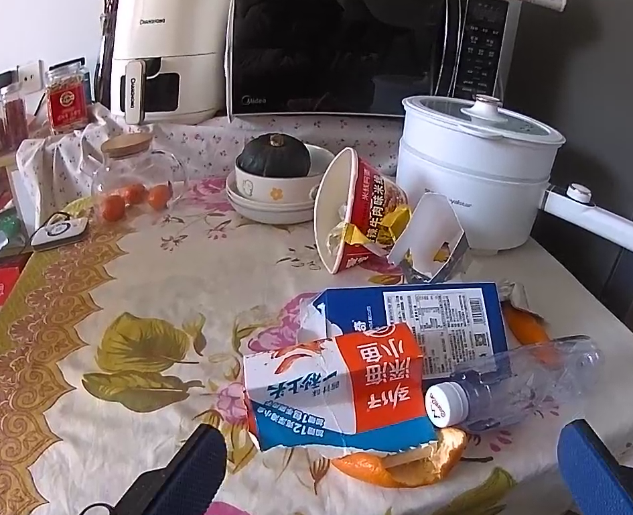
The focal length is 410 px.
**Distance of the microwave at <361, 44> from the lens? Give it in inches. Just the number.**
24.4

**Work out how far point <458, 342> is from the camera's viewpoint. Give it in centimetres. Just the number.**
33.8

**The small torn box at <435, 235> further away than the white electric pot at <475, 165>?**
No

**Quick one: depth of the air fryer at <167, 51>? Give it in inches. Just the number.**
26.5

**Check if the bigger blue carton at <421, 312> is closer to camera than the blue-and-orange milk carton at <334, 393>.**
No

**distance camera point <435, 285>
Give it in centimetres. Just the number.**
36.5

